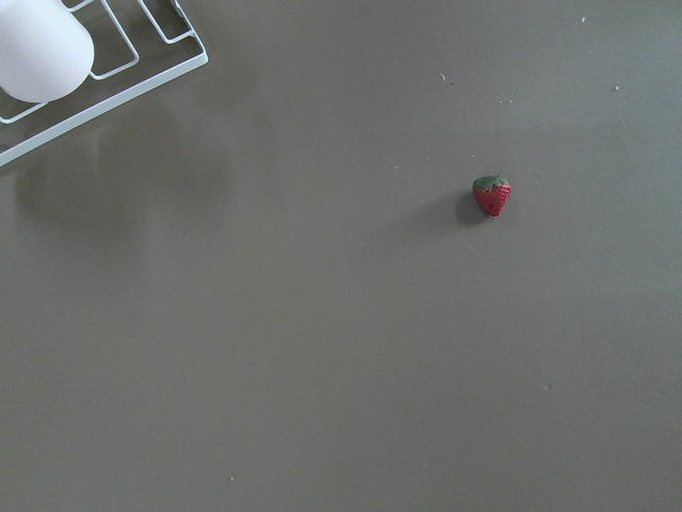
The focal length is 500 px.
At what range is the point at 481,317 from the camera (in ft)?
1.434

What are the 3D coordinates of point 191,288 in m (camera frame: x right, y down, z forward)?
(-0.129, 0.025, 0.425)

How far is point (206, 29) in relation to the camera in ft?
1.555

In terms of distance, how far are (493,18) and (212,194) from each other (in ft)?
1.083

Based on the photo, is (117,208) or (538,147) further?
(538,147)

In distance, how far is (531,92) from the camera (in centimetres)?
48.4

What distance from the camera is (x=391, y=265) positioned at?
44.1 cm

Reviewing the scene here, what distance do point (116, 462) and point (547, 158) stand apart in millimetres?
461

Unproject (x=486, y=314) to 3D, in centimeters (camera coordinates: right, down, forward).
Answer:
(12.8, 4.9, 43.8)

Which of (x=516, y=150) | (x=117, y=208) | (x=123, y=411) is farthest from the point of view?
(x=516, y=150)

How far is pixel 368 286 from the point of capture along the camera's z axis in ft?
1.429

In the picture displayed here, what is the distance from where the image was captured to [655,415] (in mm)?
430

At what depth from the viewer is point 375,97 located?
1.548 ft

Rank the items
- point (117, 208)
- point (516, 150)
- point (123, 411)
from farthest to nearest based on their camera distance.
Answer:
point (516, 150), point (117, 208), point (123, 411)

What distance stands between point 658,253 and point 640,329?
7.4 centimetres

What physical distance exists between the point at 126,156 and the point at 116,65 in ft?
0.293

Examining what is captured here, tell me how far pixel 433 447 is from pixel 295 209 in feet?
0.771

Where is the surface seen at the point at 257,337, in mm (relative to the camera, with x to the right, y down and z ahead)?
(-71, 67, 421)

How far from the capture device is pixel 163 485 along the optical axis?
393mm

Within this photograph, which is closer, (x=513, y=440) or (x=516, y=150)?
(x=513, y=440)

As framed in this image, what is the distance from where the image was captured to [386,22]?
0.489 meters

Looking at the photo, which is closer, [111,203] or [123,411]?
[123,411]

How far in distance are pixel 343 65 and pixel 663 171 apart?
32.5cm
